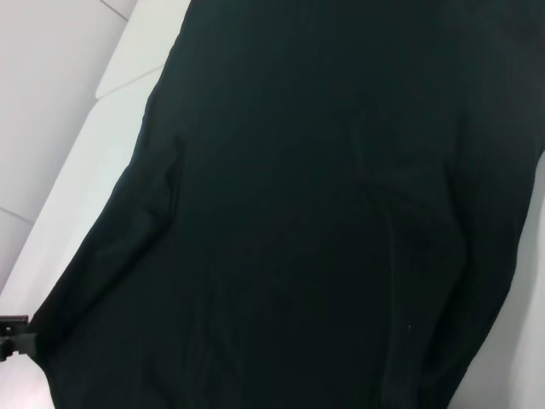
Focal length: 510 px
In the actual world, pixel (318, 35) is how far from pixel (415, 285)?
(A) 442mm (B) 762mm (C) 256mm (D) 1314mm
(C) 256mm

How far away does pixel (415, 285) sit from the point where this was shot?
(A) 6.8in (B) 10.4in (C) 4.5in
(B) 10.4in

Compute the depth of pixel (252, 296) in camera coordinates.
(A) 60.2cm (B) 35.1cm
(B) 35.1cm

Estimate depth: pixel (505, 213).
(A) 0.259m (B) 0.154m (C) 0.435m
(A) 0.259m

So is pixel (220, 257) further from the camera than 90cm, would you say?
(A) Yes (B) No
(B) No

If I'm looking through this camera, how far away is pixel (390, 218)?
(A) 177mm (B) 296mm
(B) 296mm

